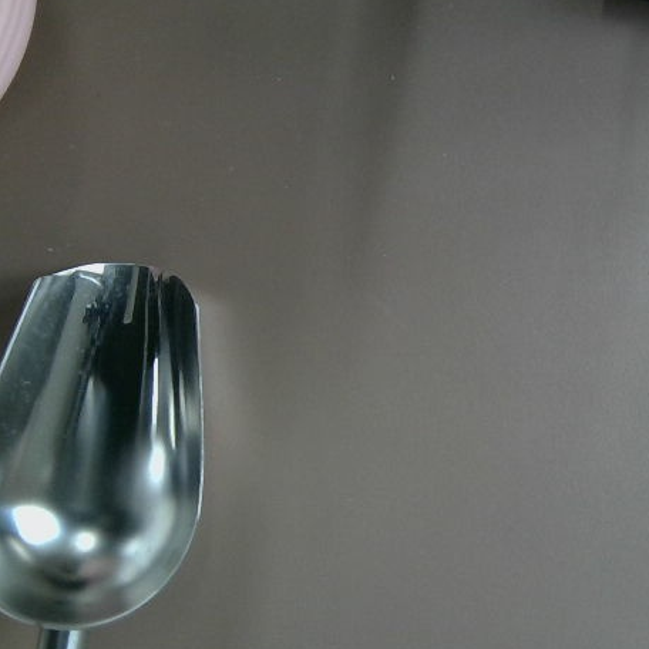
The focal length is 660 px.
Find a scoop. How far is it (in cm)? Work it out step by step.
Position in the image: (77, 498)
Edge pixels: (35, 623), (155, 272)
Size in pixels = √((155 - 35)² + (623 - 272)²) = 371 px
Real size ≈ 14.6 cm
Distance = focal length × real size / size in pixels = 660 × 14.6 / 371 = 26.0 cm
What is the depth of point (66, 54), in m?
0.29
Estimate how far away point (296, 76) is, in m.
0.29
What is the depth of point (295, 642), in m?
0.31
